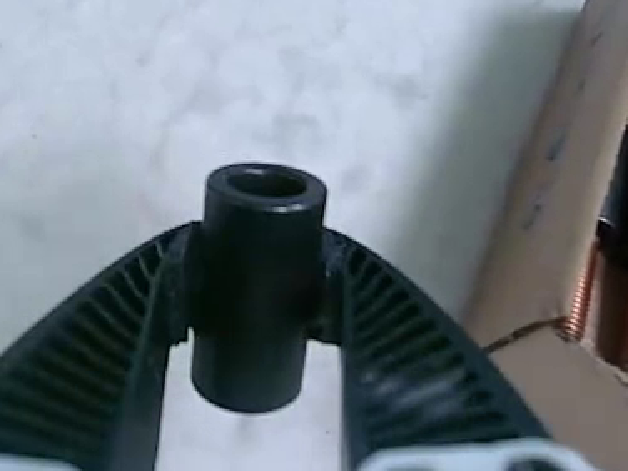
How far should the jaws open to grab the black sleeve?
2.0 centimetres

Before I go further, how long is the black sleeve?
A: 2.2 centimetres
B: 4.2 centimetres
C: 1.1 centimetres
B

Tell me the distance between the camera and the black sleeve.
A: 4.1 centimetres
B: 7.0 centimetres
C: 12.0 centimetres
C

